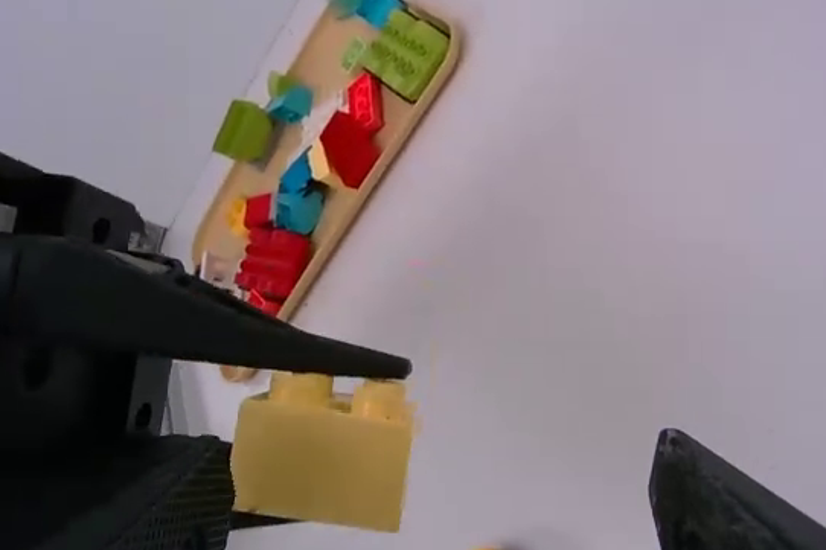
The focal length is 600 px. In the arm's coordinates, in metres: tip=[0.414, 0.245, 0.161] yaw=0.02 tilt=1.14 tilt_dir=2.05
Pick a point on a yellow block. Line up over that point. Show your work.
Yellow block: at (319, 460)
Spot straight below the gripper: (817, 523)
Offset right in the image: about -0.028 m
Offset up in the image: about 0.004 m
Image right, in the arm's axes = (cos(yaw), sin(yaw)) = (cos(0.02), sin(0.02)) = (1.000, 0.020)
Image up, in the arm's axes = (-sin(yaw), cos(yaw)) = (-0.020, 1.000)
Move = offset right * image right + offset up * image up = -0.028 * (1.000, 0.020) + 0.004 * (-0.020, 1.000) = (-0.028, 0.003) m
Goal = tip + move = (0.414, 0.245) + (-0.028, 0.003) = (0.386, 0.248) m
Distance to move = sqrt((-0.028)^2 + 0.003^2) = 0.028 m
Already lined up (within 0.02 m)? 0.028 >= 0.02, so no
